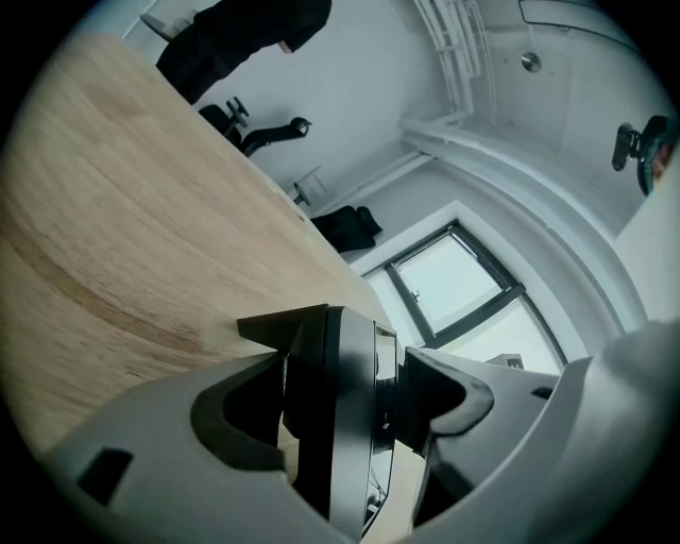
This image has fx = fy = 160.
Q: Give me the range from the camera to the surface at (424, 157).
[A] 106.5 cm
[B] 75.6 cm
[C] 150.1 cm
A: C
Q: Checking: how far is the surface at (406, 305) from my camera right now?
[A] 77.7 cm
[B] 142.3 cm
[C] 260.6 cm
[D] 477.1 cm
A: B
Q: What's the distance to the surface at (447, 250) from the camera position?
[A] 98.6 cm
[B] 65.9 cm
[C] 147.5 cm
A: C
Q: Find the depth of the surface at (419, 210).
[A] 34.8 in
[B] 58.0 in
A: B
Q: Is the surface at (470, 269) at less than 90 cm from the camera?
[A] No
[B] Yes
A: A
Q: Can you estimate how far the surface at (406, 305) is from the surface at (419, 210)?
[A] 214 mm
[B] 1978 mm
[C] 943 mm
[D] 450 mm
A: C
